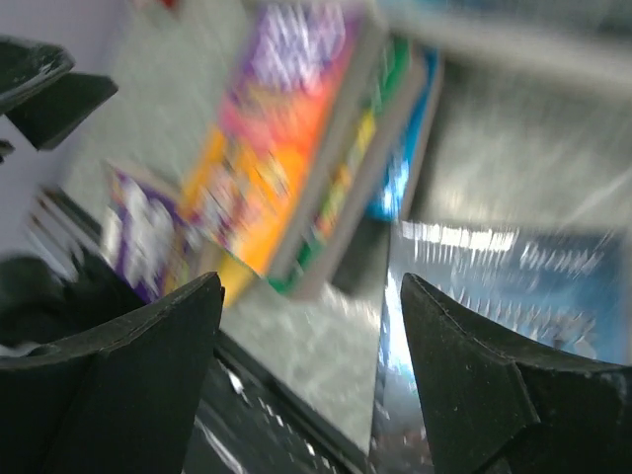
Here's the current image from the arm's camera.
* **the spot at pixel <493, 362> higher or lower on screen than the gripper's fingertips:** Lower
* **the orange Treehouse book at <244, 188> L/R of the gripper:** Left
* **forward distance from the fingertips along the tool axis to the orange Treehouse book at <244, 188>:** 14.3 centimetres
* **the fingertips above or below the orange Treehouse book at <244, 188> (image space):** Below
